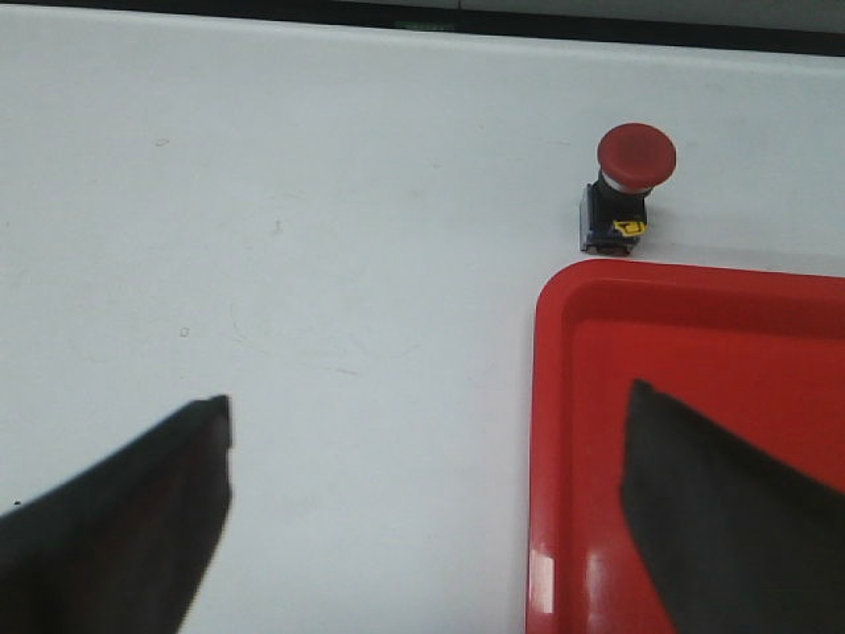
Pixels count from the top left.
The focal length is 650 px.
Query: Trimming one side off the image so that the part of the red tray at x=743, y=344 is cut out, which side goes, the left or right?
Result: Right.
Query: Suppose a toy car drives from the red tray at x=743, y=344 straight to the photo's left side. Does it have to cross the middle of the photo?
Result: Yes.
